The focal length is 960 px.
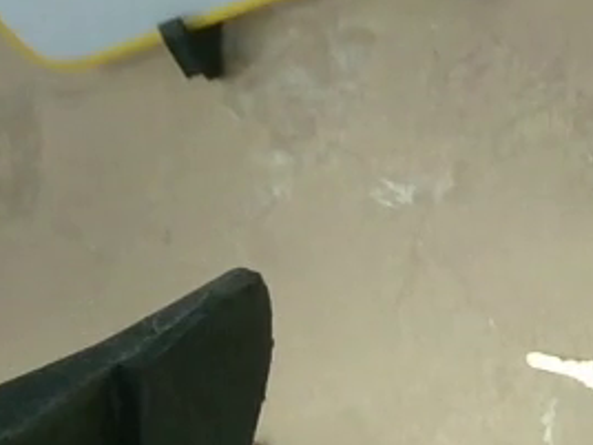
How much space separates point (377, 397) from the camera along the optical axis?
18.56 inches

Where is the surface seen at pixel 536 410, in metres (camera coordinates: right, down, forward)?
(0.106, 0.085, 0.424)

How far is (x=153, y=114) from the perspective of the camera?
567 mm

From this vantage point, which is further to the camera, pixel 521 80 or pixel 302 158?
pixel 302 158

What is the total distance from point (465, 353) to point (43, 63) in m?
0.29

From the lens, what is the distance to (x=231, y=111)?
1.763 feet

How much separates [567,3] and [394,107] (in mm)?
100

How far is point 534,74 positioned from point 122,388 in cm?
36.4

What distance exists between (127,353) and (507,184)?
0.35 m

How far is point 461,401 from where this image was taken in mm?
446

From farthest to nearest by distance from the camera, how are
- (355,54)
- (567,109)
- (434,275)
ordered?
(355,54) → (434,275) → (567,109)

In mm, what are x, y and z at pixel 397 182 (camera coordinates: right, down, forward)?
(49, -19, 476)

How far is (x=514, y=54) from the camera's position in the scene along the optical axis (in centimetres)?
44.6

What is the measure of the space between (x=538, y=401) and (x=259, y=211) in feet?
0.59

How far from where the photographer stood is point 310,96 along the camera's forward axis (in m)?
0.51

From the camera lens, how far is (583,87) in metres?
0.42

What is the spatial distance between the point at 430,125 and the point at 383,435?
0.15 meters

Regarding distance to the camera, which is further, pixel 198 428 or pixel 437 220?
pixel 437 220

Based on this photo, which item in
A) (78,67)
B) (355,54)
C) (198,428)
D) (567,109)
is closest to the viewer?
(198,428)

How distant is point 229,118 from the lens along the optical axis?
1.766 ft

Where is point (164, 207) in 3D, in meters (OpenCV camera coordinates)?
(-0.067, -0.009, 0.557)

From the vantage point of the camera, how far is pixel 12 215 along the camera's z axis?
620 millimetres

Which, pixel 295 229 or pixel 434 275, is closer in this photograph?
pixel 434 275
